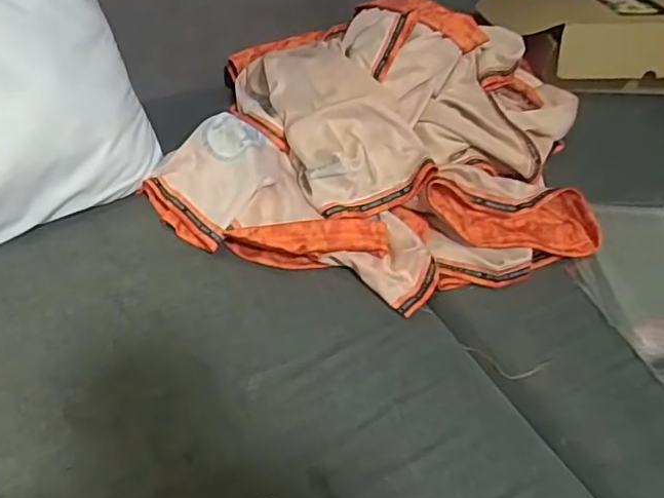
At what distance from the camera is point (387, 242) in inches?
23.67

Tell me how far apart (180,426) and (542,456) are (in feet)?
0.97

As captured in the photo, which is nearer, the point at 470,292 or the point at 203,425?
the point at 203,425

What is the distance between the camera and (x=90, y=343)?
19.20 inches

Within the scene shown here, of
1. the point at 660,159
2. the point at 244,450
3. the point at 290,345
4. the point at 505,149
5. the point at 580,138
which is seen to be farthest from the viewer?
the point at 580,138

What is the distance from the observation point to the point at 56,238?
0.56 metres

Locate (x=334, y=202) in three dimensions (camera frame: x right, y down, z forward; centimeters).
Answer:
(0.0, -4.6, 58.7)

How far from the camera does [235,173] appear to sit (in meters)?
0.62

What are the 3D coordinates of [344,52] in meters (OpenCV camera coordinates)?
(0.013, -0.241, 0.715)

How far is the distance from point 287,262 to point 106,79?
26.7cm

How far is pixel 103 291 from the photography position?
523 millimetres

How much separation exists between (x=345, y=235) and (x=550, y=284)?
21.7cm

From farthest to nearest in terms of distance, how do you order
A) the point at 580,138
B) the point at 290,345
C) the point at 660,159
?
the point at 580,138
the point at 660,159
the point at 290,345

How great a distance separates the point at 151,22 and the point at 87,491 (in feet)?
1.80

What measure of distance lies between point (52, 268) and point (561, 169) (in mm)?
856

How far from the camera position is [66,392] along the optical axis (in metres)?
0.46

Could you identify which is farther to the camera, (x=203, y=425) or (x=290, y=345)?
(x=290, y=345)

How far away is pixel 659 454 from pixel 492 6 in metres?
0.78

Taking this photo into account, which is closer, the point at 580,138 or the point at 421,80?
the point at 421,80

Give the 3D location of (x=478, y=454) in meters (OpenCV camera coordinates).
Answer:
(0.116, 0.165, 0.486)

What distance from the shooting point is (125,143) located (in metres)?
0.60

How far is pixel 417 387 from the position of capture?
515 mm

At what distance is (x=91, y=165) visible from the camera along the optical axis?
0.56 m
